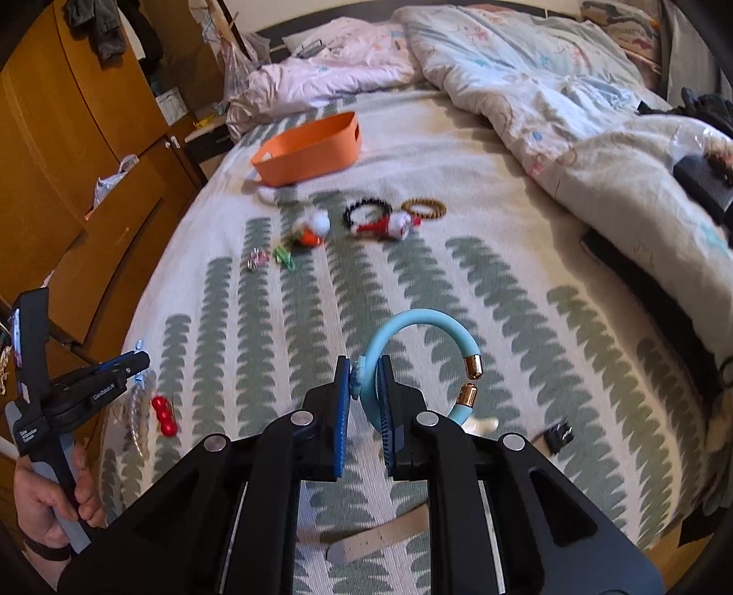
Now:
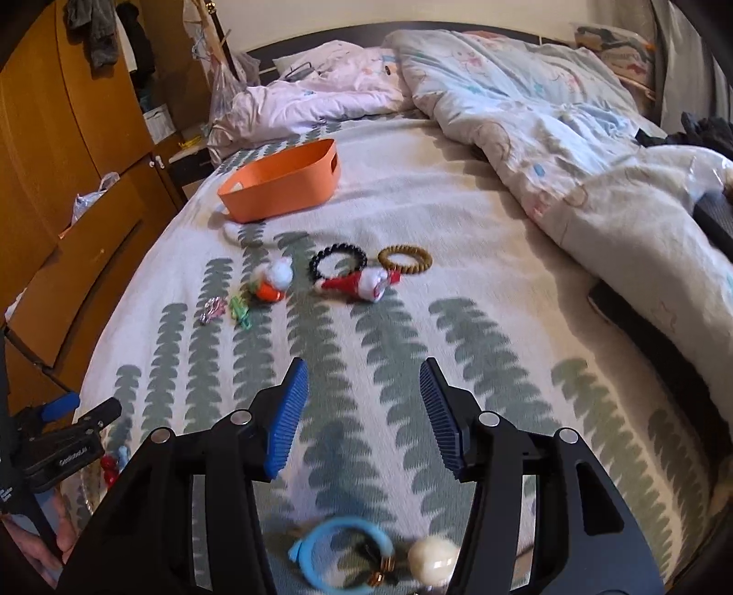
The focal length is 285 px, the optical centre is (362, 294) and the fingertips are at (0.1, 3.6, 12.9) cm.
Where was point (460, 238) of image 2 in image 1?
[469, 192]
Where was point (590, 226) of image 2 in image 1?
[578, 181]
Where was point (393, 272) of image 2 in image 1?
[415, 217]
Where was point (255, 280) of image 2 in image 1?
[297, 229]
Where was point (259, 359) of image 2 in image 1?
[305, 292]
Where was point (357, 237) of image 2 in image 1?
[382, 192]
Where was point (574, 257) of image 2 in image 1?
[567, 208]
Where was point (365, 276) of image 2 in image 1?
[393, 219]
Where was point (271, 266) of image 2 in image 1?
[312, 217]
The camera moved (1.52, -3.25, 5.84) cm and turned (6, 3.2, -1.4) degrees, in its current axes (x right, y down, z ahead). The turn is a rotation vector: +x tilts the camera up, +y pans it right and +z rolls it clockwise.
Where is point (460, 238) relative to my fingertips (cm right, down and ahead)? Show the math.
Match in image 1: (469, 192)
Lens distortion: too large to triangulate
Estimated depth ≈ 30.6 cm
Right of the camera ≈ 11.1 cm
Down from the camera ≈ -6.3 cm
From the fingertips = (right, down, depth) - fingertips = (11.1, -6.3, 30.6) - (0.1, 3.6, 12.9) = (11.0, -9.9, 17.7) cm
Would closing now pinch that exact spot? no
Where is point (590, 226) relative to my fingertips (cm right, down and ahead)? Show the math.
Match in image 1: (578, 181)
Lens distortion: too large to triangulate
Estimated depth ≈ 20.9 cm
Right of the camera ≈ 22.7 cm
Down from the camera ≈ -6.7 cm
From the fingertips = (right, down, depth) - fingertips = (22.7, -6.7, 20.9) - (0.1, 3.6, 12.9) = (22.6, -10.3, 8.0) cm
Would closing now pinch that exact spot? no
